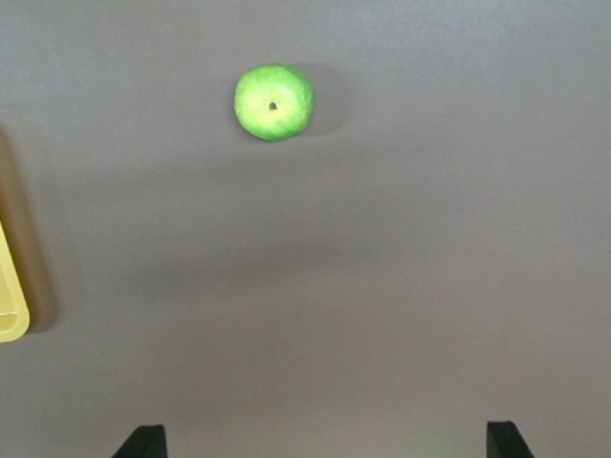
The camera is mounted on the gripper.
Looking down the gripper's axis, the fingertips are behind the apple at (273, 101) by 37 cm.
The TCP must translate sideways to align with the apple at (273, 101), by 7 cm left.
